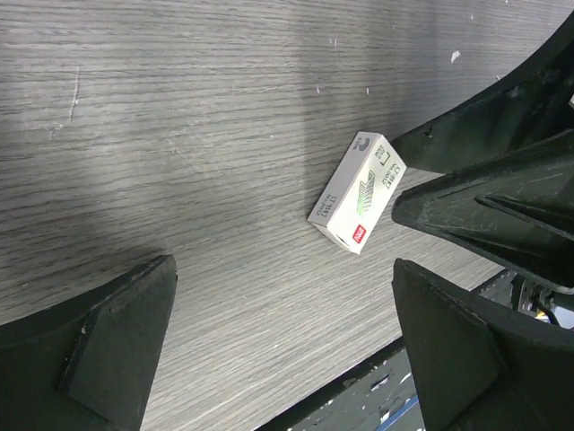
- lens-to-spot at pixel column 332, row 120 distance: 189 mm
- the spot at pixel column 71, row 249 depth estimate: 130 mm
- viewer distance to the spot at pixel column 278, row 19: 157 mm
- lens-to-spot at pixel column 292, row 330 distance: 208 mm
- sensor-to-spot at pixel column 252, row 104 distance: 160 mm
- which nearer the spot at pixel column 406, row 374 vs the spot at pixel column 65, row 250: the spot at pixel column 65, row 250
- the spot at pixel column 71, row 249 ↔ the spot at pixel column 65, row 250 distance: 2 mm
